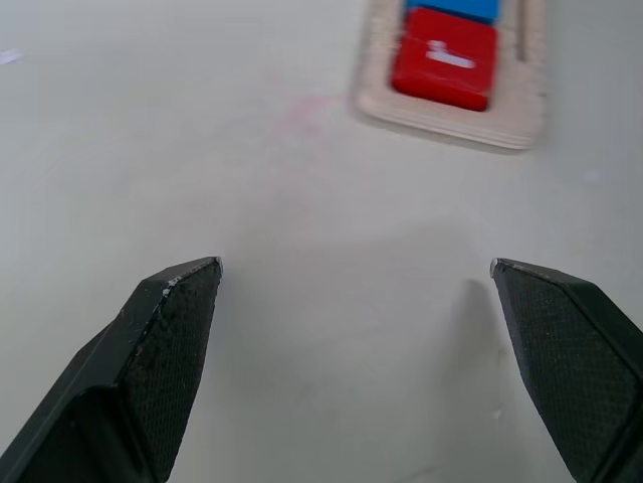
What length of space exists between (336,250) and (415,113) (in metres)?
0.048

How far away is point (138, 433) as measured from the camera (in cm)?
6.0

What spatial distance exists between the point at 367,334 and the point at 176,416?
1.99 inches

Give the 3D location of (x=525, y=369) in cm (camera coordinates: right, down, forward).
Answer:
(4.5, 2.7, 8.6)

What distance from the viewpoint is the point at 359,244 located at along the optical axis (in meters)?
0.111

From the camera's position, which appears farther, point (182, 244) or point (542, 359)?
point (182, 244)

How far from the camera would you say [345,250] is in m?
0.110

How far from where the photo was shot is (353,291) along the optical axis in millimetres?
107

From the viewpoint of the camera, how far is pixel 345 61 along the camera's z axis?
0.429 ft

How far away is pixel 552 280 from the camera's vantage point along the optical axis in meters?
0.077

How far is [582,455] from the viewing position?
0.066 m

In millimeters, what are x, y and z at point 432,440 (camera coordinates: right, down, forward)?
(28, 47, 95)

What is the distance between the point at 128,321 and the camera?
65 mm

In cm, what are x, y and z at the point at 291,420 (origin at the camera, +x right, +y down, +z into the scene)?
(-0.6, 4.1, 9.3)

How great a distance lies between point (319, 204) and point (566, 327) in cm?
6.7

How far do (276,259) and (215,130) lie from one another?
0.045 meters

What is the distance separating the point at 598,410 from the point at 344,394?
5.3 centimetres

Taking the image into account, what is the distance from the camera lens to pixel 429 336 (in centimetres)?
10.4

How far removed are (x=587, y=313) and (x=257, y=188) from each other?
0.277 feet

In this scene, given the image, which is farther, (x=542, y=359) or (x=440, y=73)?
(x=440, y=73)

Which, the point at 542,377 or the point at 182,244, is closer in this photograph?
the point at 542,377
